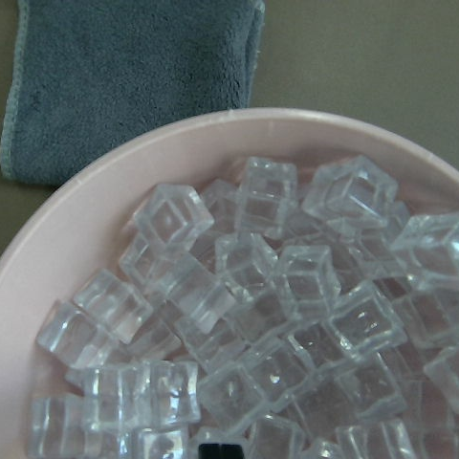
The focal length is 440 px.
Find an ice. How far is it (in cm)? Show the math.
Location: (439, 249)
Edges: (438, 215), (438, 288)
Size in the image = 288 - 215 = 73 px
Real size: about 2.6 cm
Depth = focal length * real size / size in the image = 440 * 2.6 / 73 = 15.7 cm
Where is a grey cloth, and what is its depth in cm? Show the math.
Location: (109, 71)
Edges: (10, 92), (250, 92)
Size in the image = 250 - 10 = 240 px
Real size: about 12.6 cm
Depth = focal length * real size / size in the image = 440 * 12.6 / 240 = 23.1 cm
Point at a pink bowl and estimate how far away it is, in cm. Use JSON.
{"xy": [69, 239], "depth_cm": 17.4}
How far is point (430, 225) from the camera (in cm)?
15.5
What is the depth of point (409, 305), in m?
0.167
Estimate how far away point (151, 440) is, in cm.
18.4
